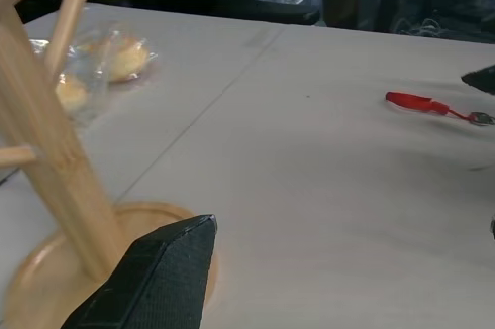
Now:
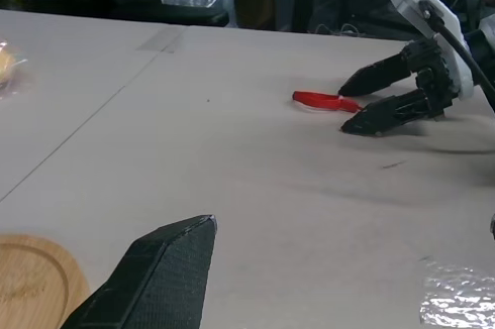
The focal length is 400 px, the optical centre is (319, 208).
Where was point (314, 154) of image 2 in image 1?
[406, 152]
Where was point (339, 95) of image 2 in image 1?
[433, 97]
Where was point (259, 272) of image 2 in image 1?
[359, 252]
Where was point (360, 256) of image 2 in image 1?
[448, 247]
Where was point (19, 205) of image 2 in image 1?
[160, 179]
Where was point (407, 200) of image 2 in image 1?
[493, 200]
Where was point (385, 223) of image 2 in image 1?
[472, 220]
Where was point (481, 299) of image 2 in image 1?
out of view
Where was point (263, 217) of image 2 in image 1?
[361, 205]
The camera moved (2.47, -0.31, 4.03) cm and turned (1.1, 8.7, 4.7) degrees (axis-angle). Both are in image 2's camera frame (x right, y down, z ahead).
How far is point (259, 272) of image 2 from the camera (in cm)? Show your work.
Same point in image 1: (359, 252)
Lens distortion: small
With the camera's turn undone = (359, 252) rotated by (-1.1, -8.7, -4.7) degrees = (302, 259)
Parallax in x = 302 - 259 = 43 px
Pixels from centre = 302 - 319 = -17 px
Depth = (focal length * move right - pixels from centre * move ahead) / parallax = (400 * 2.47 - (-17) * 4.03) / 43 = (988 - (-68.51)) / 43 = 1056.51 / 43 = 24.6 cm
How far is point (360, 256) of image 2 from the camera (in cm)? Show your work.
Same point in image 1: (448, 247)
Lens distortion: small
With the camera's turn undone = (448, 247) rotated by (-1.1, -8.7, -4.7) degrees = (387, 245)
Parallax in x = 387 - 360 = 27 px
Pixels from centre = 387 - 319 = 68 px
Depth = (focal length * move right - pixels from centre * move ahead) / parallax = (400 * 2.47 - 68 * 4.03) / 27 = (988 - 274.04) / 27 = 713.96 / 27 = 26.4 cm
